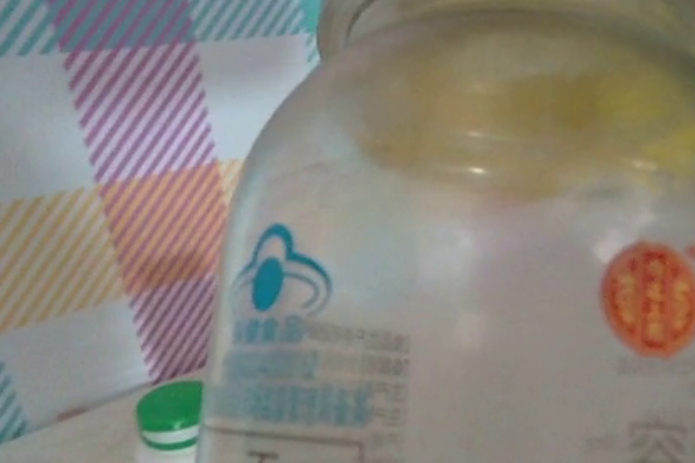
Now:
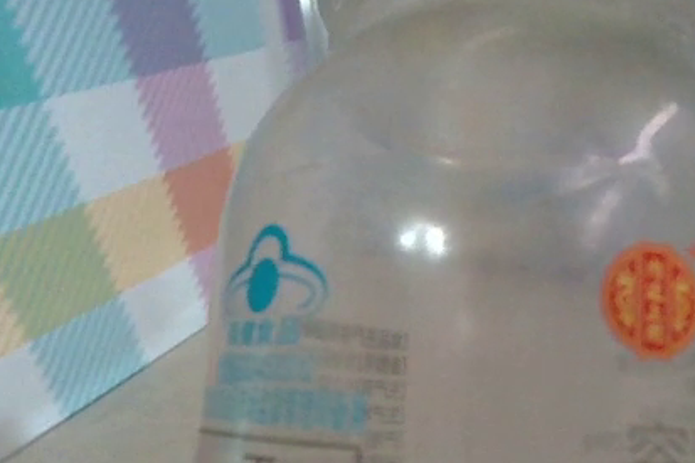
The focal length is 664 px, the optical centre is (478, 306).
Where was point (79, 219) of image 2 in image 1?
hidden
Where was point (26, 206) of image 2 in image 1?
hidden
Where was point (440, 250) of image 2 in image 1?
moved
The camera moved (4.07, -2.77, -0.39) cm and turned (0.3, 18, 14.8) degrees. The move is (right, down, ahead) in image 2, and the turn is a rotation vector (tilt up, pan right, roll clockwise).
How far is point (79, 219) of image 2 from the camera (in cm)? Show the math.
In image 1: hidden, so can't triangulate
Depth by eye ≈ 56.2 cm
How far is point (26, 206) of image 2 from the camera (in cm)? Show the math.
In image 1: hidden, so can't triangulate
Depth by eye ≈ 52.1 cm
